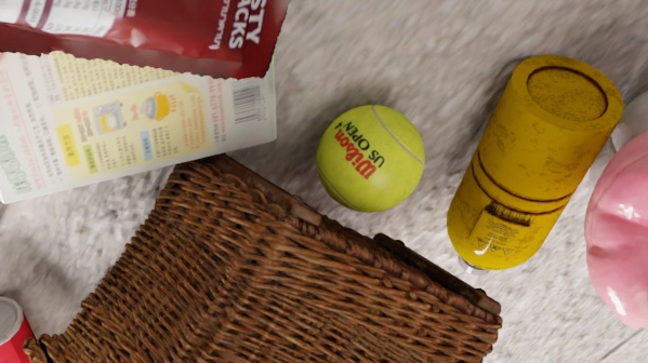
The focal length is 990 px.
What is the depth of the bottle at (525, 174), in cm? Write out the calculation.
Endpoints: (586, 63), (465, 262)
Physical size ≈ 15.6 cm
Apparent size = √((586 - 465)² + (262 - 63)²) = 233 px
Depth = focal length × physical size / apparent size = 990 × 15.6 / 233 = 66.3 cm
